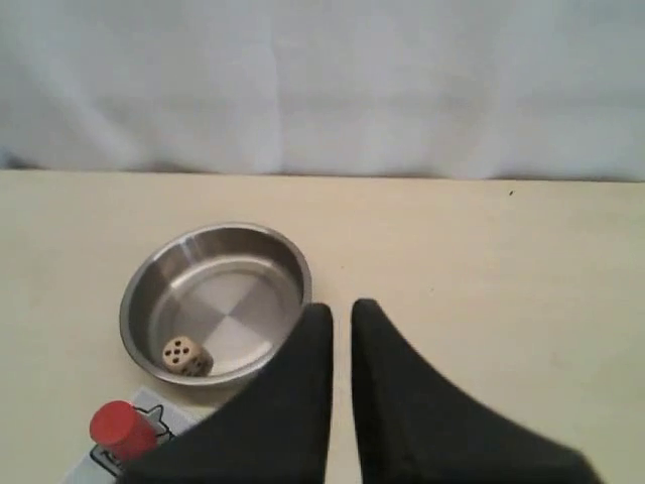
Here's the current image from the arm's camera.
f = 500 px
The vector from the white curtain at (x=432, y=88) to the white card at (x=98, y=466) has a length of 0.47 m.
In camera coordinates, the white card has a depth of 0.41 m.
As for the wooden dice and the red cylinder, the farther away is the wooden dice.
